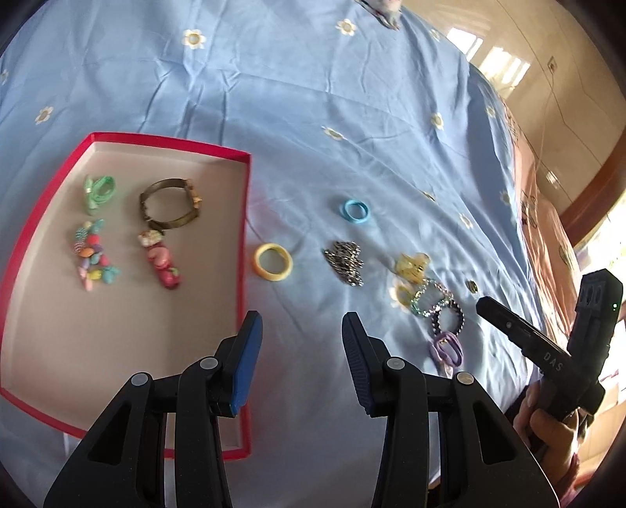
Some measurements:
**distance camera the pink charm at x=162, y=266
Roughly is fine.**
I'd say 17 centimetres.

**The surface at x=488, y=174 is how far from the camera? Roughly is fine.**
It's 53 centimetres away.

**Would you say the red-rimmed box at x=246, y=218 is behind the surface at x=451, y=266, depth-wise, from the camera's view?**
no

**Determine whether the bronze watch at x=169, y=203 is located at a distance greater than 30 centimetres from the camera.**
no

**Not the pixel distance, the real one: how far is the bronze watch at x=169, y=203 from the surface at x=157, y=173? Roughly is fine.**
Best guess: 5 centimetres.

